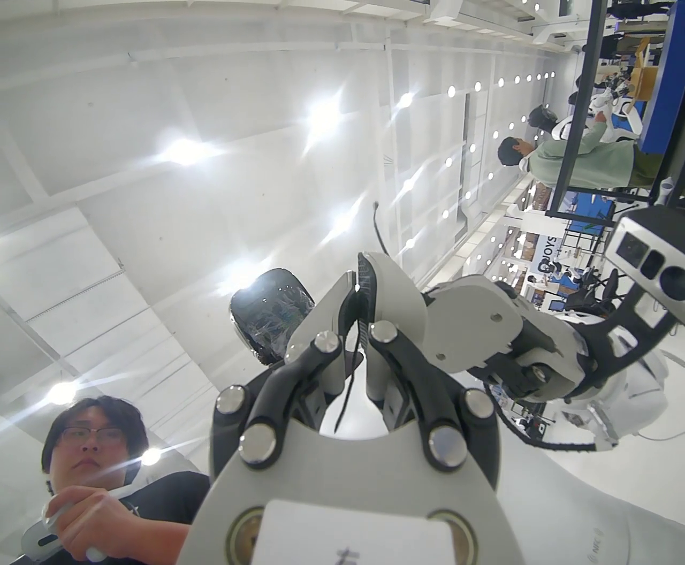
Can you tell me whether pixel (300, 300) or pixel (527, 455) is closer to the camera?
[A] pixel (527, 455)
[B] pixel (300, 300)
A
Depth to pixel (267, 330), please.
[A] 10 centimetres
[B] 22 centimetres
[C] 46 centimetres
C
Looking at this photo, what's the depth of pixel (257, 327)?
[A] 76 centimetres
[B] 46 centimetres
B
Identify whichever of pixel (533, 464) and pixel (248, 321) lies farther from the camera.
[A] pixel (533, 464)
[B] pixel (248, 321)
B
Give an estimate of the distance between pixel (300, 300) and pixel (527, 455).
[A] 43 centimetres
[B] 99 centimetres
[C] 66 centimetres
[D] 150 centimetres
A
